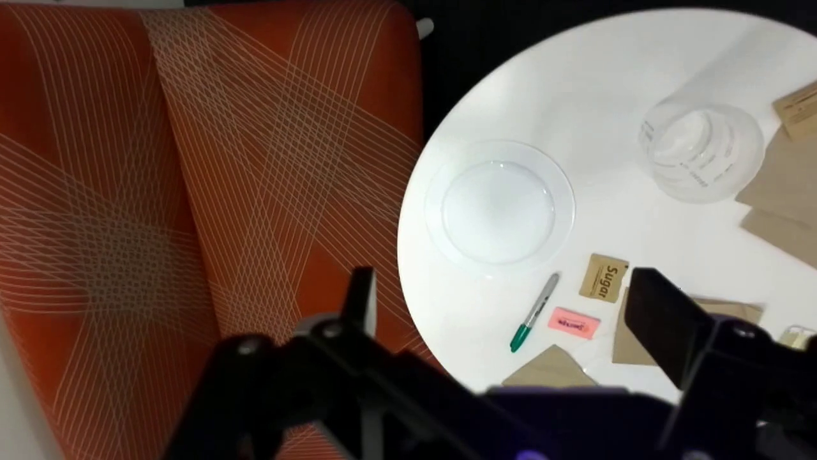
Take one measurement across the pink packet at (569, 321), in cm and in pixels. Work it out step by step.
True size ≈ 6.3 cm
Edges: (550, 316), (596, 330)
Size in the image = √((596 - 550)² + (330 - 316)²) = 48 px
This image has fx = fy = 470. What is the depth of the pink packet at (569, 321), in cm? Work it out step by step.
Distance = focal length × true size / size in the image = 470 × 6.3 / 48 = 61.7 cm
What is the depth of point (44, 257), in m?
0.707
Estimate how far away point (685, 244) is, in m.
0.573
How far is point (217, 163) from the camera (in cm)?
93.4
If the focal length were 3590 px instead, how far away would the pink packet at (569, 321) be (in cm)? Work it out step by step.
Distance = focal length × true size / size in the image = 3590 × 6.3 / 48 = 471.2 cm
